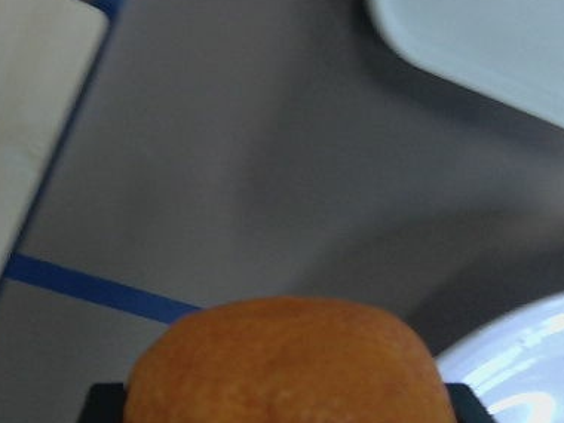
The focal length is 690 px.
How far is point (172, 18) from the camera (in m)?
0.231
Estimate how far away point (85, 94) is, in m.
0.232
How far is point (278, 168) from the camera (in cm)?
25.4
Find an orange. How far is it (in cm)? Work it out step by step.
Position in the image: (279, 408)
Edge pixels: (125, 410), (451, 410)
Size in the image = 451 - 125 = 326 px
Real size: about 6.2 cm
Depth = focal length * real size / size in the image = 690 * 6.2 / 326 = 13.1 cm
